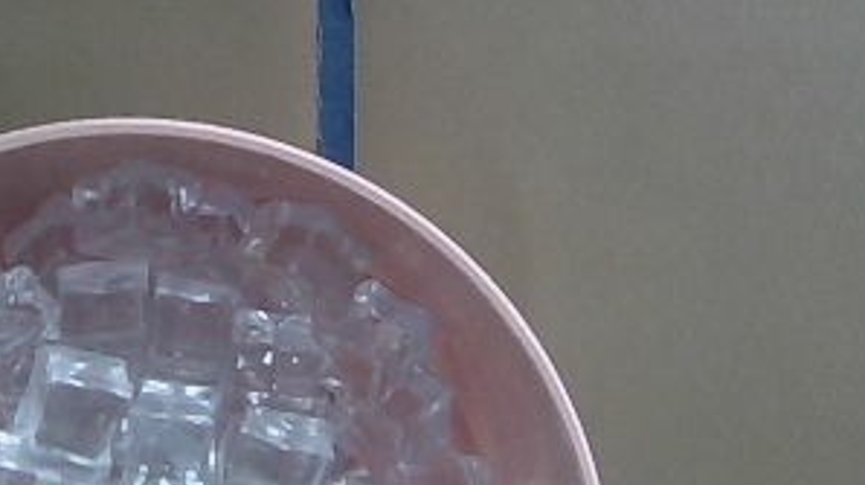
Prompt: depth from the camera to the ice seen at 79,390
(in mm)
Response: 309mm

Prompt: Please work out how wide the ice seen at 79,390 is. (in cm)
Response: 2.3cm

